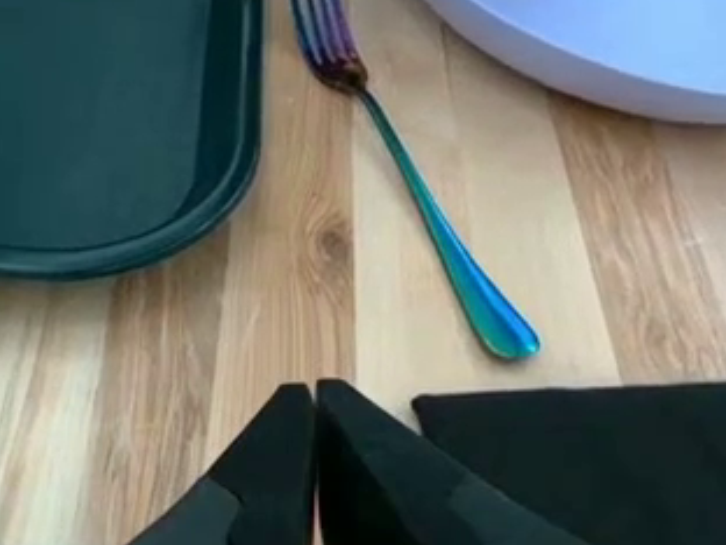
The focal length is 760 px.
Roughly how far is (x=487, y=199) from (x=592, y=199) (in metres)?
0.044

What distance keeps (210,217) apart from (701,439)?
6.46 inches

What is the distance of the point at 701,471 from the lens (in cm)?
23.6

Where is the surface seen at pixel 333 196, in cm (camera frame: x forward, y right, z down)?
(27.8, -1.2, -2.8)

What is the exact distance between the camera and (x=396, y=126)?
1.015 feet

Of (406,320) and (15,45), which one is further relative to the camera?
(15,45)

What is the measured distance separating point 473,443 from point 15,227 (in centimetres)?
16.0

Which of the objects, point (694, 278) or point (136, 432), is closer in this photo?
point (136, 432)

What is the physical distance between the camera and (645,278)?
0.288 m

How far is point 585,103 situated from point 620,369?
0.447ft

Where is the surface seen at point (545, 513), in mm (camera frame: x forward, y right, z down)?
(216, 50, 67)

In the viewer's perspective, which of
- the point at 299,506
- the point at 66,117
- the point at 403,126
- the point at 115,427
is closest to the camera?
the point at 299,506

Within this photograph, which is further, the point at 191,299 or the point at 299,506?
the point at 191,299

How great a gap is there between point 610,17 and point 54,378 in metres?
0.320

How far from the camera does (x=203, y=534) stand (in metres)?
0.061

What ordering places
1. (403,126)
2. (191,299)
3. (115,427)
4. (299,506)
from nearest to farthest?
(299,506) < (115,427) < (191,299) < (403,126)

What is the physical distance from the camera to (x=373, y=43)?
0.341m

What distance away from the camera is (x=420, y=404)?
9.06 inches

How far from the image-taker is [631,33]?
0.388 meters

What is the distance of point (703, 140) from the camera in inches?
13.68

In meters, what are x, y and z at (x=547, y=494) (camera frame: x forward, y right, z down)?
(0.220, 0.051, 0.063)

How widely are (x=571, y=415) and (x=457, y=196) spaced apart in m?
0.094

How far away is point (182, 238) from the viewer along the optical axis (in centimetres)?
22.2
